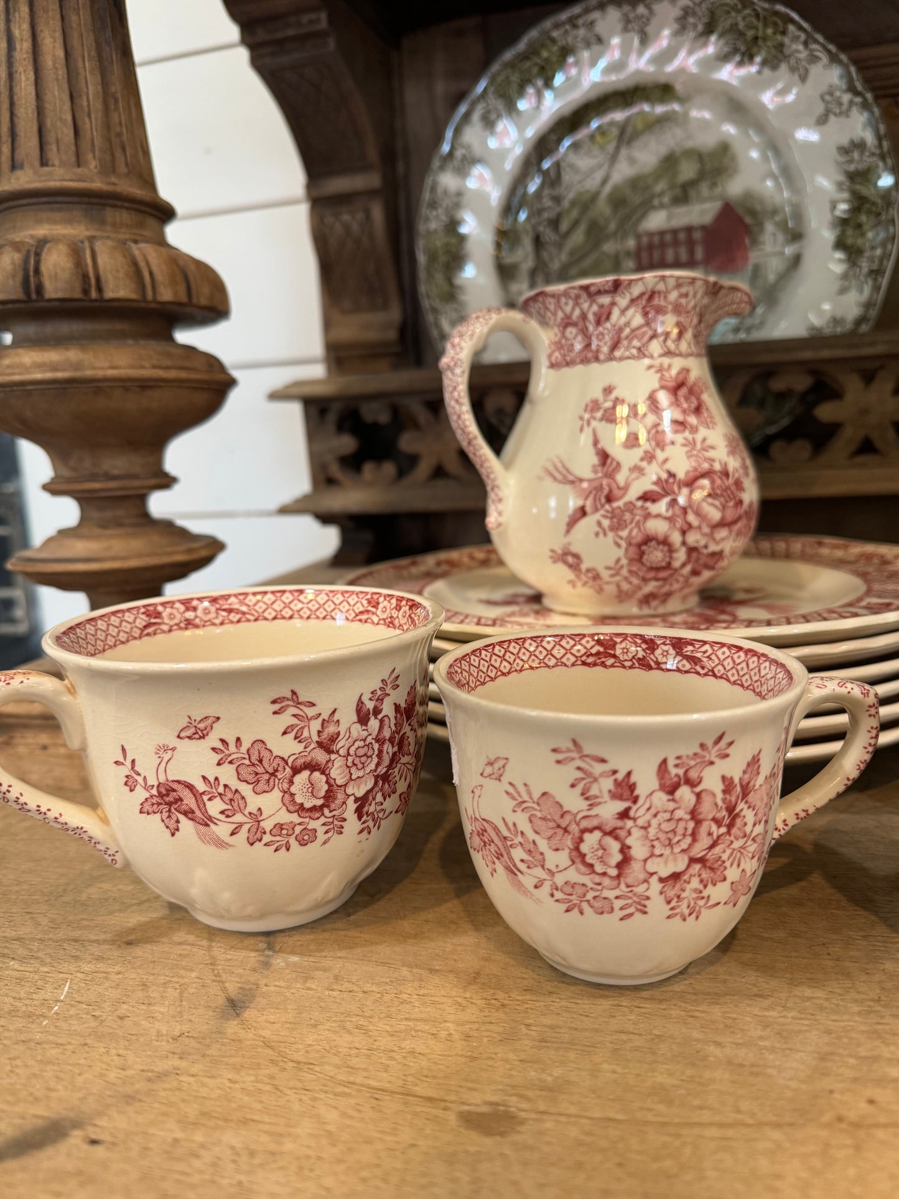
Is it the point at [771, 96] or the point at [152, 1003] that's farther from the camera?
point at [771, 96]
Is it the white teacup @ [632, 787] or the red floral transferware pitcher @ [613, 443] that's farther from the camera?
red floral transferware pitcher
Is it the point at [20, 201] or the point at [185, 801] that's farther from the camera?
point at [20, 201]
The white teacup @ [632, 787] is how far from the red floral transferware pitcher @ [613, 443], in millimeters?
172
How far is the point at [152, 1003] away from the point at [185, 801], in millimeters?
50
